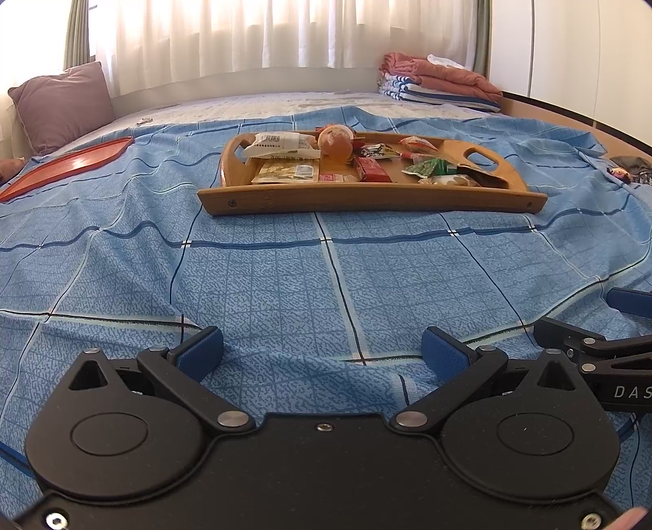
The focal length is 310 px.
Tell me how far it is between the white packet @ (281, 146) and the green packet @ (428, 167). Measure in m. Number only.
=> 0.176
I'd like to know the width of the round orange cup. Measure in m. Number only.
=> 0.047
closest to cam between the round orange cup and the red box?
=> red box
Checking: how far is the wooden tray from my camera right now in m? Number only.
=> 0.269
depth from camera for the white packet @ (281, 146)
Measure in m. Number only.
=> 0.352
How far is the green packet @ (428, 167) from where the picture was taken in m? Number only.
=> 0.321
